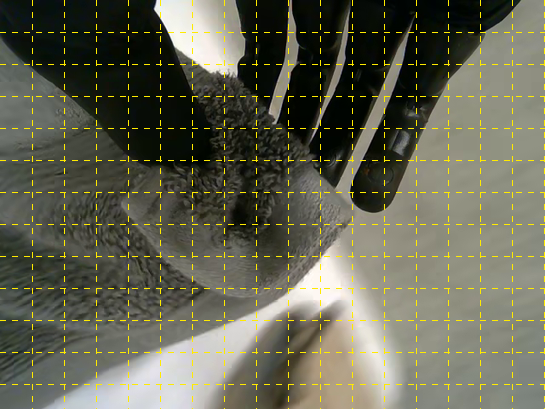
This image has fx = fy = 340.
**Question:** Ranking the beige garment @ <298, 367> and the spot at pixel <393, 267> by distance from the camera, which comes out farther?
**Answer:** The spot at pixel <393, 267>

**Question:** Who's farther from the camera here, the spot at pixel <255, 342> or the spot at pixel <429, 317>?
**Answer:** The spot at pixel <429, 317>

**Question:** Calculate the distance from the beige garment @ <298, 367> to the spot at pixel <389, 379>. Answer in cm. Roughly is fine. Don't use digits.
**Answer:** Thirty-six centimetres

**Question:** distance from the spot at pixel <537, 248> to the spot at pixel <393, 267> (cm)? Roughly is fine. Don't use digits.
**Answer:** Twenty-one centimetres

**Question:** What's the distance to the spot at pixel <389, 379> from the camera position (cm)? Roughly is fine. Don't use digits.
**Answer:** Fifty-six centimetres

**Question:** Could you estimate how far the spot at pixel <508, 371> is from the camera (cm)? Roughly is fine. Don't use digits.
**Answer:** Fifty-three centimetres

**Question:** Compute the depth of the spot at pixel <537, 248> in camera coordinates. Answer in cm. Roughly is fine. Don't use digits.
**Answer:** Forty-nine centimetres

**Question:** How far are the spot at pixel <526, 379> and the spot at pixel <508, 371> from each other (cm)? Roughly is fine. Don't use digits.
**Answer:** Two centimetres

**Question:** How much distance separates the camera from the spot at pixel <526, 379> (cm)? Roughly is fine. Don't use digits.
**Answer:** Fifty-two centimetres

